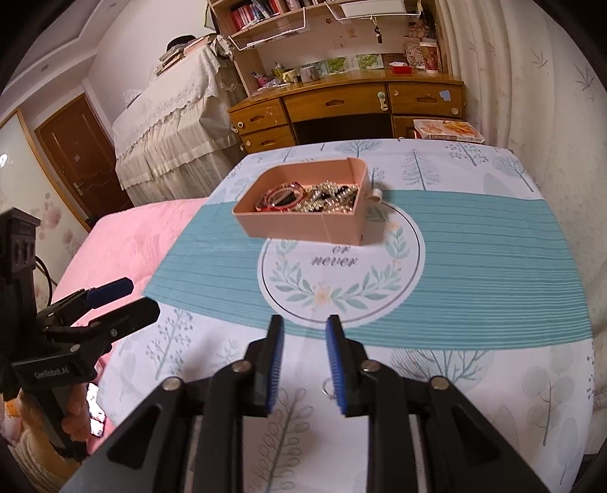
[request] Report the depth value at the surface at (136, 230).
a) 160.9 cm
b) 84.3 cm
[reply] b
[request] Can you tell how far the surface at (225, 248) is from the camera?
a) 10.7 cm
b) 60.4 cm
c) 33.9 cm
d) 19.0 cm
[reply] c
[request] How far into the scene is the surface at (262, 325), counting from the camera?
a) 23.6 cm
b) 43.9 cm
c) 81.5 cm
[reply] a
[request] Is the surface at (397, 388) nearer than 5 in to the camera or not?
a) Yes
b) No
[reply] a
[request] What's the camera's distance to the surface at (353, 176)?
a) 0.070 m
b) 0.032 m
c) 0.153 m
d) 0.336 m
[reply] d
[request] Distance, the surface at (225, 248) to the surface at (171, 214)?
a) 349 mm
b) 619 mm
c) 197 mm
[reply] b
